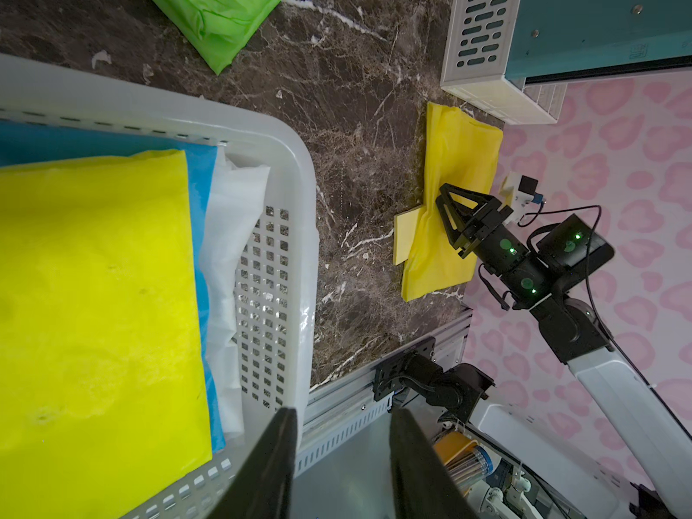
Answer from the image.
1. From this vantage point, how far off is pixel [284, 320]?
0.217 meters
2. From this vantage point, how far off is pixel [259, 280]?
0.224 meters
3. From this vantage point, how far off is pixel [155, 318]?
0.150 meters
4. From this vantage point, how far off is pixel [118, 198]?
0.127 meters
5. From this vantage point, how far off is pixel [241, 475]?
0.062 meters
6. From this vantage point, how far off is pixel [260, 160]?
0.182 meters
